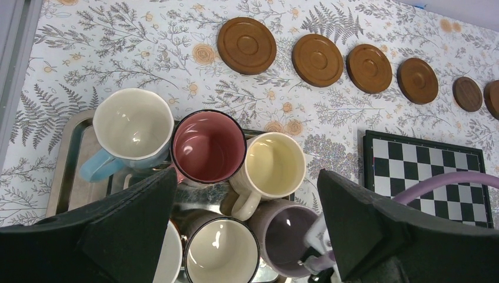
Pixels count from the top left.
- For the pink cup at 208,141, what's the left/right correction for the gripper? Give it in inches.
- left by 2.6 in
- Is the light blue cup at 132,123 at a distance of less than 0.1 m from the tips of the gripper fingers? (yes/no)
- no
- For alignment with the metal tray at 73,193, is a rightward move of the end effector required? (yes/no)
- no
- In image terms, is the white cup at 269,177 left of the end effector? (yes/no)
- no
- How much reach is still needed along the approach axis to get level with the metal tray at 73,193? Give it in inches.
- 3.4 in
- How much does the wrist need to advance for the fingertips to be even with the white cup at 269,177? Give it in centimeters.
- 14.6 cm
